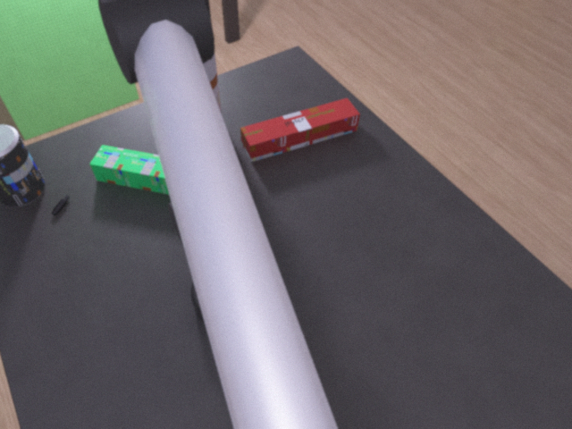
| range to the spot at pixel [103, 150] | 74.9cm |
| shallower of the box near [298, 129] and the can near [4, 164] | the can |
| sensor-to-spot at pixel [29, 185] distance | 70.9cm |
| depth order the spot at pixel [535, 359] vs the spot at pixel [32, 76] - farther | the spot at pixel [32, 76] |
